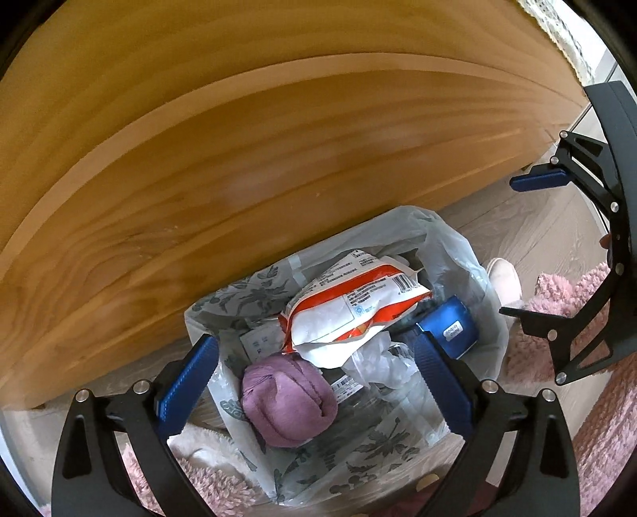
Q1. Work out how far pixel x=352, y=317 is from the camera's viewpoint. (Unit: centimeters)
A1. The depth is 17.3 cm.

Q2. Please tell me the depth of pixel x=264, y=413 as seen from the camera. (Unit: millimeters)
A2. Looks like 164 mm.

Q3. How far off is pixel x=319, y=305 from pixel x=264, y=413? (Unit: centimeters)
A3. roughly 9.7 cm

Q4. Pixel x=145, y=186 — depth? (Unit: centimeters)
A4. 7.6 cm or so.

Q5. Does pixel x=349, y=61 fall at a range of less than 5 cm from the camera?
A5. No

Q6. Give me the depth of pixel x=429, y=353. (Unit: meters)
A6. 0.095 m, roughly.

